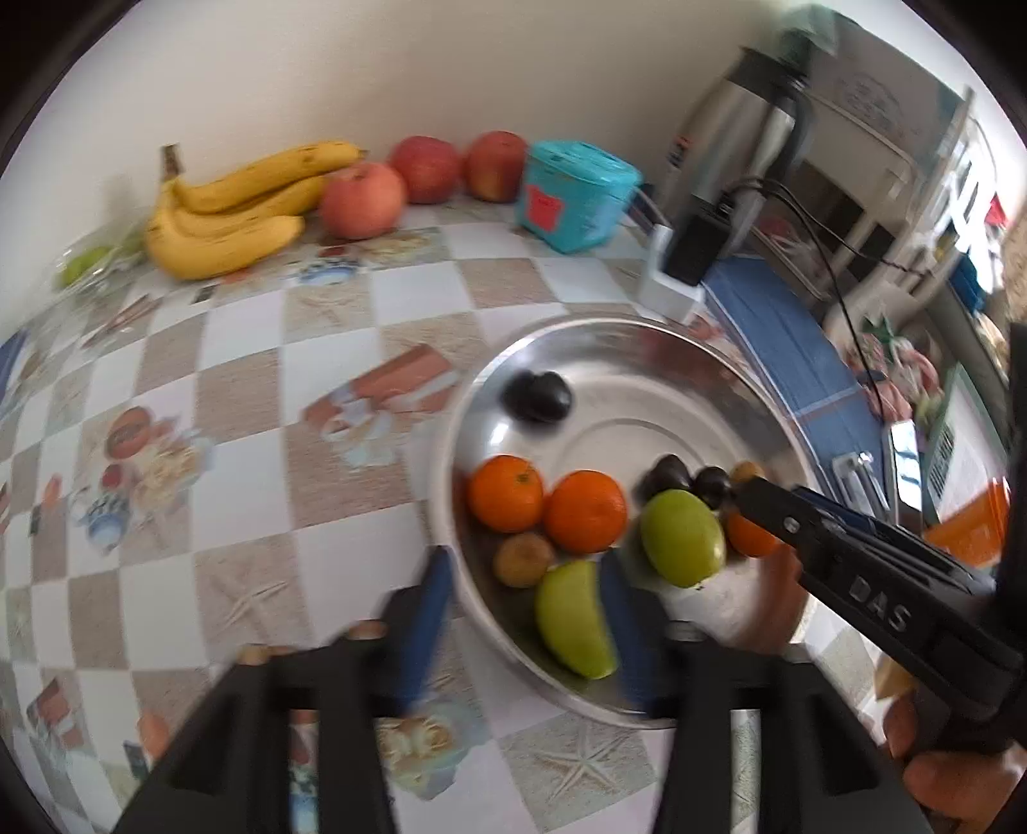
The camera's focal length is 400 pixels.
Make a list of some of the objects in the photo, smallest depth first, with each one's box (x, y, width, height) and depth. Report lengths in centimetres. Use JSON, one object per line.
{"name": "green apple", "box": [535, 559, 82, 120], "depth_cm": 14.9}
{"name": "brown round fruit", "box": [493, 532, 63, 57], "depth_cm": 16.8}
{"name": "orange fruit", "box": [543, 470, 85, 84], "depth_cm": 17.1}
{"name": "orange fruit", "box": [467, 455, 77, 78], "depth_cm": 17.2}
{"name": "green apple", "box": [641, 489, 85, 99], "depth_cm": 17.2}
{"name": "yellow banana", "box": [175, 141, 188, 73], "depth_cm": 23.3}
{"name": "red apple", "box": [320, 162, 86, 78], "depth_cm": 24.4}
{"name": "metal bowl", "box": [429, 316, 387, 411], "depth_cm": 25.1}
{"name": "yellow banana", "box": [173, 175, 151, 62], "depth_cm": 25.5}
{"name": "teal plastic container", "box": [518, 140, 124, 113], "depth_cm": 26.1}
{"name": "red apple", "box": [388, 136, 72, 68], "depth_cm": 28.3}
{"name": "red apple", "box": [463, 131, 64, 72], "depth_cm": 30.1}

